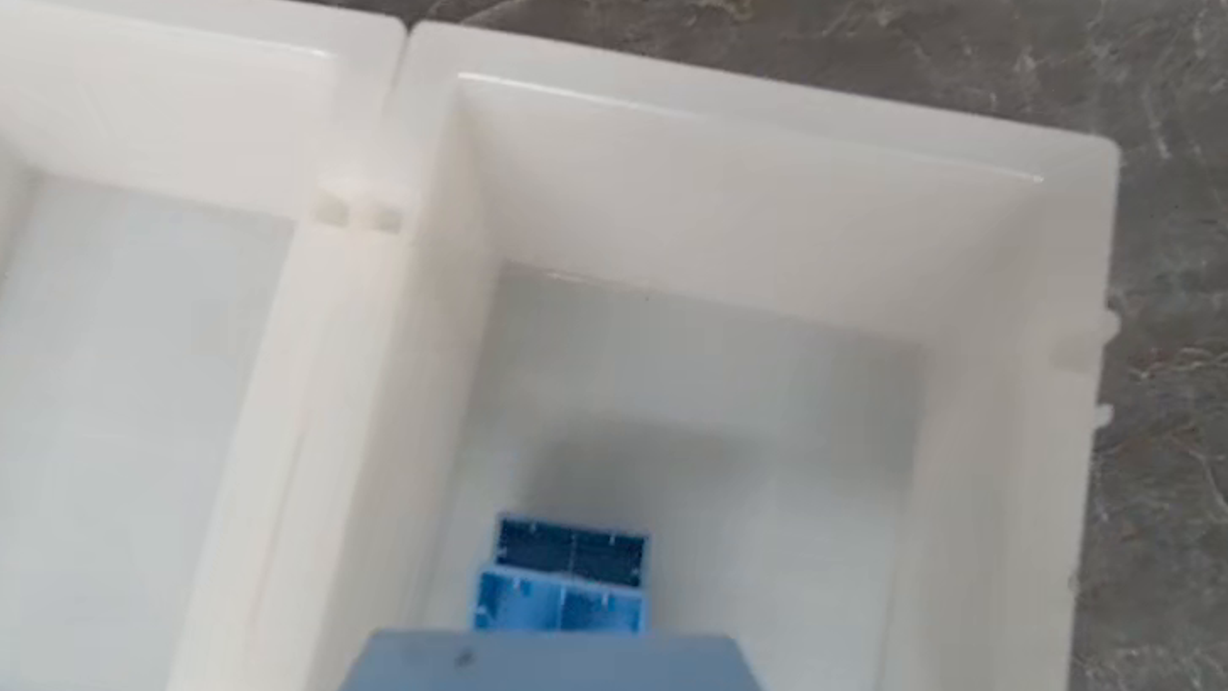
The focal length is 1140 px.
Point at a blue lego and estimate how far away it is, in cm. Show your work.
Location: (553, 595)
Endpoints: (479, 573), (641, 577)
Size in the image = √((641 - 479)² + (577 - 573)²) = 162 px
True size ≈ 3.1 cm
Distance = focal length × true size / size in the image = 1140 × 3.1 / 162 = 21.8 cm
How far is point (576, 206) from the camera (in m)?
0.230
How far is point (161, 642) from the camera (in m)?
0.252
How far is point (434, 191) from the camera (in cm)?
19.0
